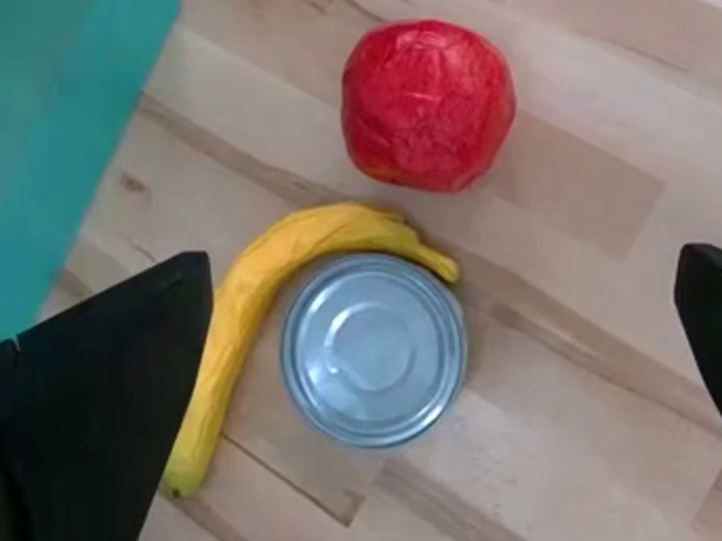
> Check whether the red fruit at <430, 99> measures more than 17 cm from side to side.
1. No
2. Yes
1
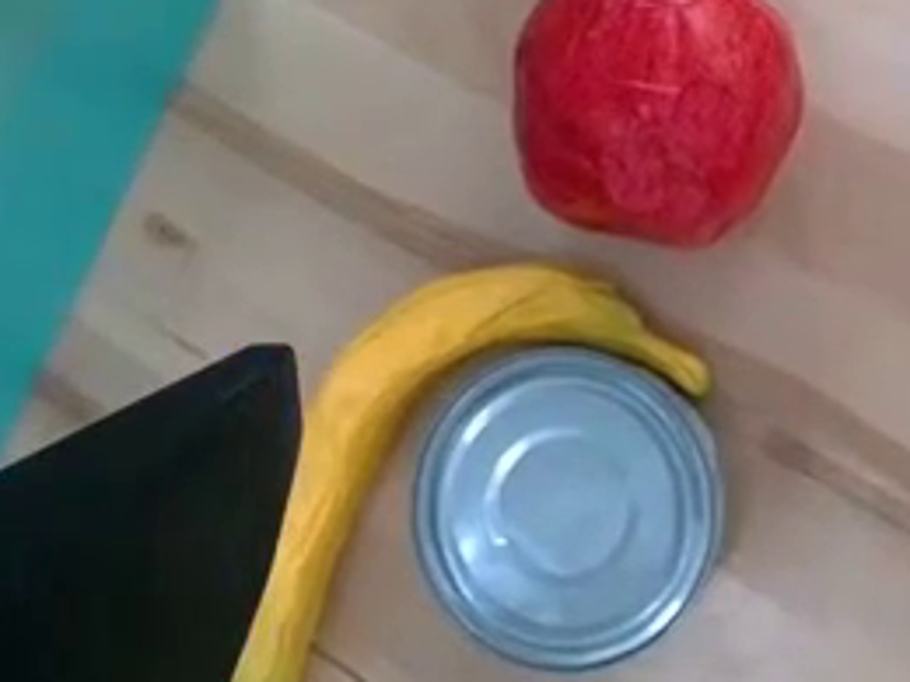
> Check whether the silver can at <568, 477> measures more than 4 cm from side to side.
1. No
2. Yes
2
